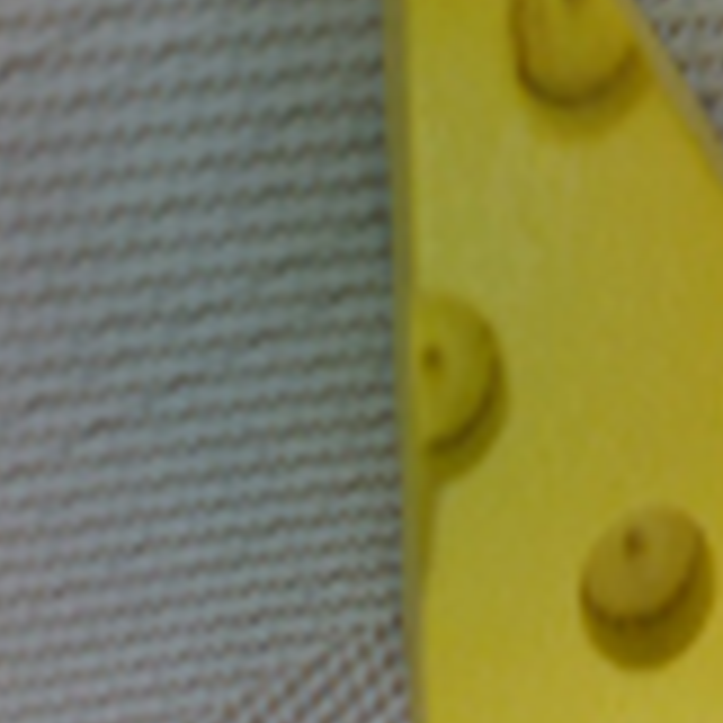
the yellow holed cheese wedge located at (620, 397) depth from viewpoint: 7.3 cm
point (718, 58) depth from viewpoint: 9.0 cm
point (156, 468) depth from viewpoint: 9.7 cm
point (709, 120) depth from viewpoint: 9.2 cm
point (531, 316) depth from viewpoint: 7.0 cm
